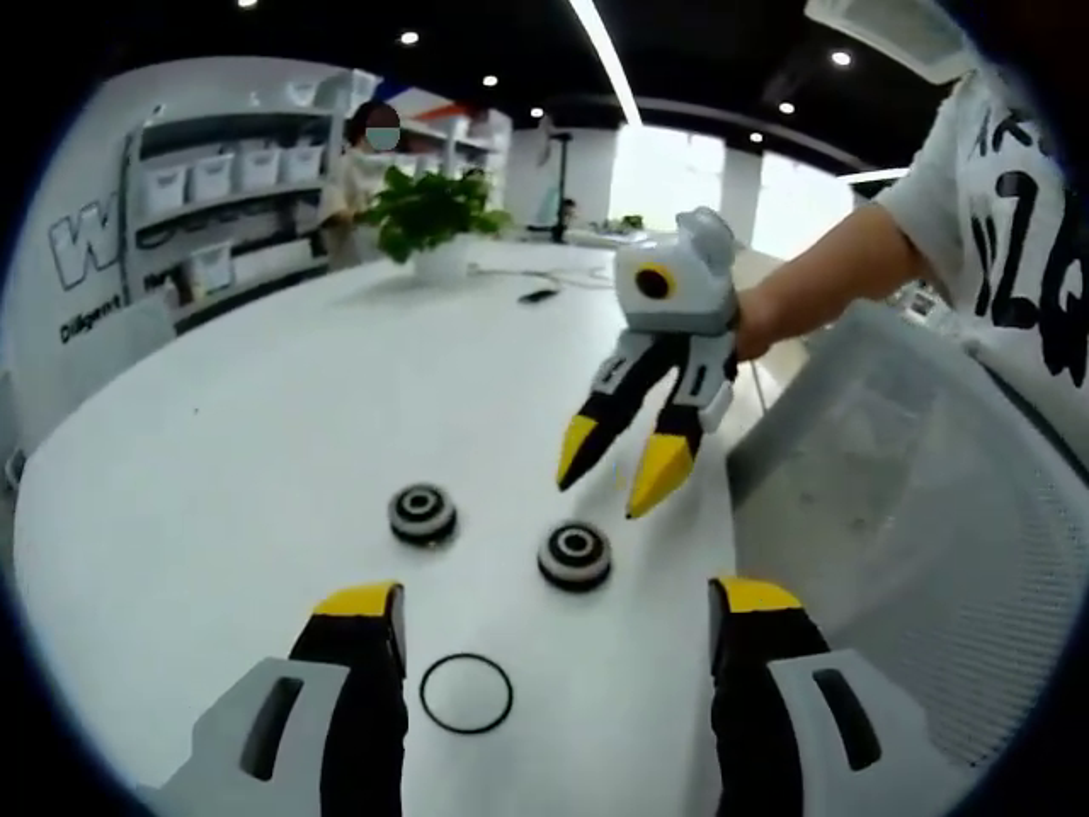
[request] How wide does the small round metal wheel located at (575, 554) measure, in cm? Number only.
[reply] 3.9
